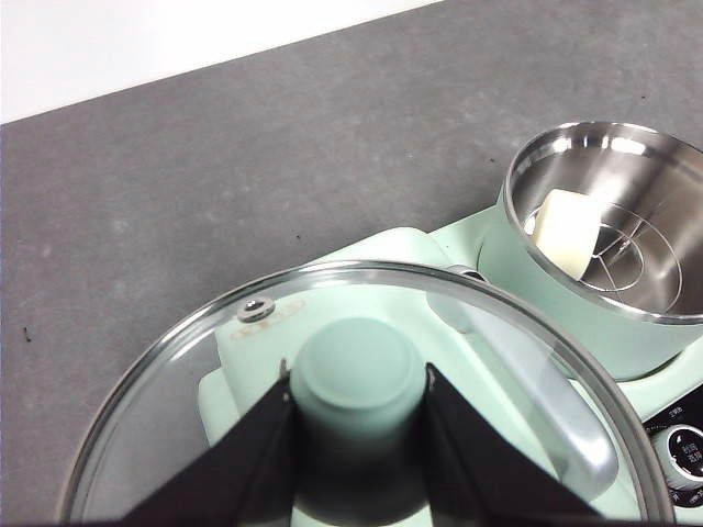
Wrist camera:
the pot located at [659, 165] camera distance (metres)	0.35
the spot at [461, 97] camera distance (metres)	0.58
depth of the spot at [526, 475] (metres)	0.07
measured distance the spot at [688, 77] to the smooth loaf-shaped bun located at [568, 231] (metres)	0.45
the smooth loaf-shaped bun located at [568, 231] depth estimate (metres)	0.32
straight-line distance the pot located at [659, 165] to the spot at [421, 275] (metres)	0.25
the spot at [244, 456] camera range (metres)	0.08
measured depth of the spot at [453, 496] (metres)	0.08
